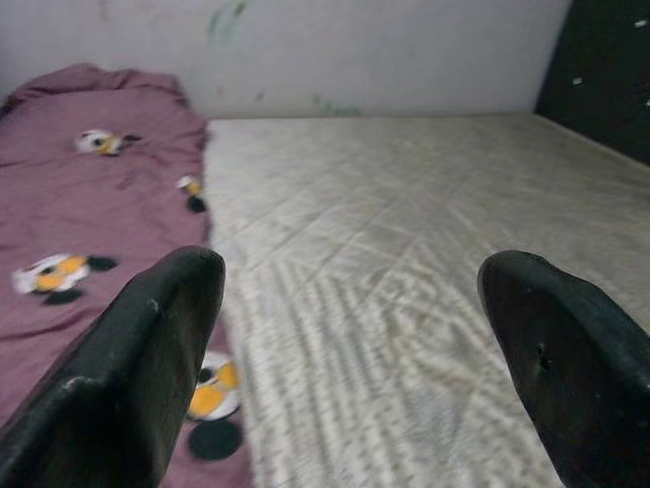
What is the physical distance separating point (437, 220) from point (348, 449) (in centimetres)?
52.1

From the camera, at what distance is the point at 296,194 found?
87.2 cm

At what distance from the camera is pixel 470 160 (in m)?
1.11

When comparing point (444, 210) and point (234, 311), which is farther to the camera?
point (444, 210)

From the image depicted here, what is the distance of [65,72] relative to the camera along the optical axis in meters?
1.03

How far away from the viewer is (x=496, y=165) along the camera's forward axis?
1097 millimetres

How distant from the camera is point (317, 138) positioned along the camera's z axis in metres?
1.15

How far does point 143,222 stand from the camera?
708 mm

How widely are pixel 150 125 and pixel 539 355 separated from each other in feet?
3.52

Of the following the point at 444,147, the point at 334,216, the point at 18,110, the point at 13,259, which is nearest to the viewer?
the point at 13,259

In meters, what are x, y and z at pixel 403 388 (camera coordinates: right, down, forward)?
(0.090, 0.170, 0.491)

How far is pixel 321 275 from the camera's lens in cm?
65.9

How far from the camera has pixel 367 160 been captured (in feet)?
3.46

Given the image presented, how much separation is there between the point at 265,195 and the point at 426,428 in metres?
0.56

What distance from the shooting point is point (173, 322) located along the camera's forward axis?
7.2cm

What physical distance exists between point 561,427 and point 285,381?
0.45 meters

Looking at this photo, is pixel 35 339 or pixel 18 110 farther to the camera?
pixel 18 110

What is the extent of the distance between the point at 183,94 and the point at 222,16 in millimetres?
237

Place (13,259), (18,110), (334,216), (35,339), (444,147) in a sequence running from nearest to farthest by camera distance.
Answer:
(35,339), (13,259), (334,216), (18,110), (444,147)

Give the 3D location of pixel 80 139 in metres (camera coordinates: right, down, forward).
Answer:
(-0.548, -0.237, 0.908)

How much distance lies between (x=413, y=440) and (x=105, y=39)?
1171 millimetres

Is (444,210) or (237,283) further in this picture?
(444,210)

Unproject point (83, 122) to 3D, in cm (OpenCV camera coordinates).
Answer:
(-56.4, -28.6, 94.5)
